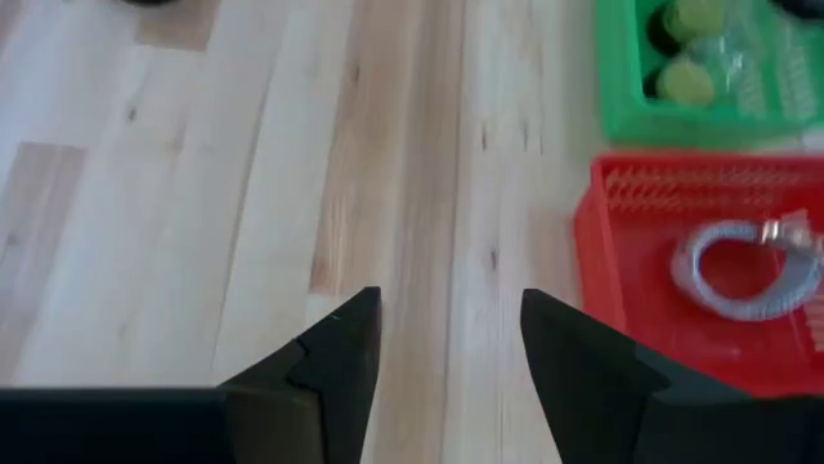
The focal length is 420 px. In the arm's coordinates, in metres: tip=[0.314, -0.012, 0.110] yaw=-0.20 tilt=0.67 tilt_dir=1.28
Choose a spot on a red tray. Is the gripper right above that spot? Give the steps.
Red tray: at (657, 195)
Spot straight below the gripper: (414, 337)
Error right in the picture ≈ 0.133 m
Error up in the picture ≈ 0.075 m
Picture right, in the arm's axes = (cos(yaw), sin(yaw)) = (cos(-0.20), sin(-0.20)) = (0.980, -0.199)
Picture up, in the arm's axes = (-sin(yaw), cos(yaw)) = (0.199, 0.980)
Move = error right · picture right + error up · picture up = 0.133 · (0.980, -0.199) + 0.075 · (0.199, 0.980) = (0.145, 0.047) m
Goal = tip + move = (0.314, -0.012) + (0.145, 0.047) = (0.459, 0.035) m
Distance to move = √(0.145² + 0.047²) = 0.152 m
Lined up (within 0.02 m)? 0.152 ≥ 0.02, so no
